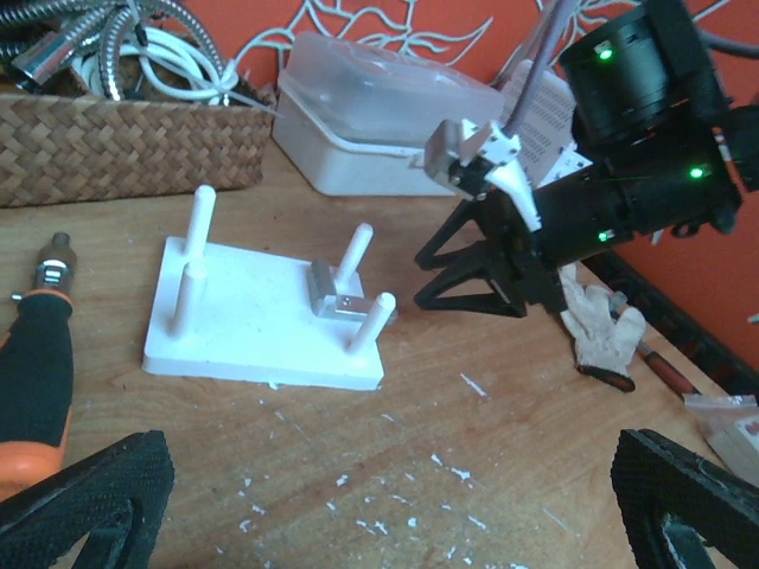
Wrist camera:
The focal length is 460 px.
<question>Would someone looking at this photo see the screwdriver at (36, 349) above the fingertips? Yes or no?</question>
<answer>yes</answer>
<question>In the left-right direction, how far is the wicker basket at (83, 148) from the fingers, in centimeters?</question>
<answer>left: 22.0 centimeters</answer>
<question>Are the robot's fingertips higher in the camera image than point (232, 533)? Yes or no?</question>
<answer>yes</answer>
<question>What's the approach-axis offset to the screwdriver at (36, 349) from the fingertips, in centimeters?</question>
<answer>12.1 centimeters</answer>
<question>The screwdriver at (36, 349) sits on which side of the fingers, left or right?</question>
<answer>left</answer>
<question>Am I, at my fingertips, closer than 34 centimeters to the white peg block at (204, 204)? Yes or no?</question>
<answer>yes</answer>
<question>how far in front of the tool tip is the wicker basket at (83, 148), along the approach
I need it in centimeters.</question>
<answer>26.3 centimeters</answer>
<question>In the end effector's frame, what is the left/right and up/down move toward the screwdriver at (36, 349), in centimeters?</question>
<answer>left: 17.9 centimeters and down: 5.5 centimeters</answer>
